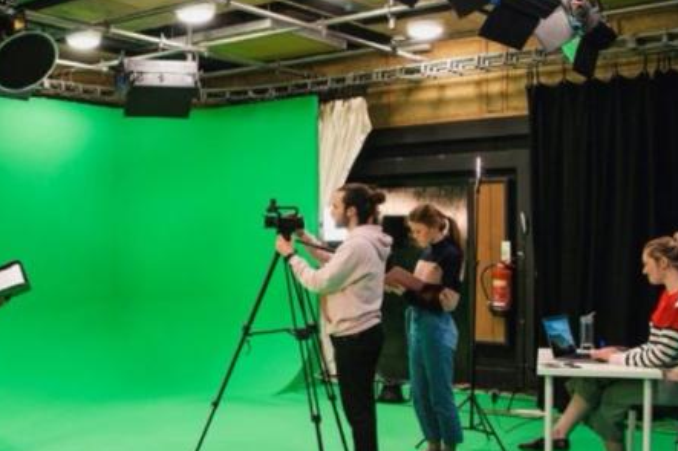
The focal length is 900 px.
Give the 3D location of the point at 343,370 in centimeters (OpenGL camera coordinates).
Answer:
(2, -66, -408)

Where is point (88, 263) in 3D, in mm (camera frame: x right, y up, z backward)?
(-2295, -350, -8245)

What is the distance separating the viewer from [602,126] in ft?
21.0

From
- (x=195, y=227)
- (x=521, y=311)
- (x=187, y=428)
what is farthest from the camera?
(x=195, y=227)

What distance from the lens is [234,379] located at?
298 inches

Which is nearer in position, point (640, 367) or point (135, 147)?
point (640, 367)

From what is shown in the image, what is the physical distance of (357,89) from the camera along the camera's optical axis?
7847 mm

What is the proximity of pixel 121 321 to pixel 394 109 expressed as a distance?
127 inches

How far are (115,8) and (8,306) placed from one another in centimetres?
274

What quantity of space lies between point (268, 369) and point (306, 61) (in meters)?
2.71

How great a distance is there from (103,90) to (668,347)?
592 cm

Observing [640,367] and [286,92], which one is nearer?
[640,367]

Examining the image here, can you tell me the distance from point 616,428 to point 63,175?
5494 mm

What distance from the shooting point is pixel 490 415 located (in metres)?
6.27

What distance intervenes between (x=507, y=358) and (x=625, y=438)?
2145mm

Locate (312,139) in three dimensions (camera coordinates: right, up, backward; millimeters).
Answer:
(-226, 744, -7819)

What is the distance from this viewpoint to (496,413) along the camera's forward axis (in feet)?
20.5

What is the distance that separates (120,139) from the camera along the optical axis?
27.6 feet

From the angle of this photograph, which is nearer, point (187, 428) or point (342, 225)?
point (342, 225)

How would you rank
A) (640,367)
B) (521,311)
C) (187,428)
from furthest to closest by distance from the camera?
(521,311), (187,428), (640,367)

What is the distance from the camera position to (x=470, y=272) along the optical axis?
7.13m

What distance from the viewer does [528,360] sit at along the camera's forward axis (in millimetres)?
6887

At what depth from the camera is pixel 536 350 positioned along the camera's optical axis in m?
6.72
